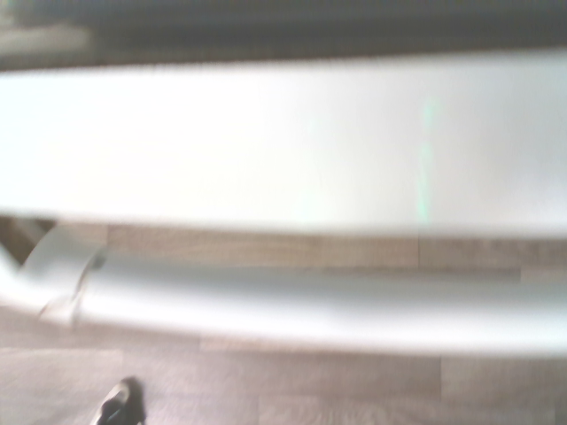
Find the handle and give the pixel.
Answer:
(311,305)

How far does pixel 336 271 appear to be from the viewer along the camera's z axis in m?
0.848

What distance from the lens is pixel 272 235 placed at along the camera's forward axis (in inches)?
33.90
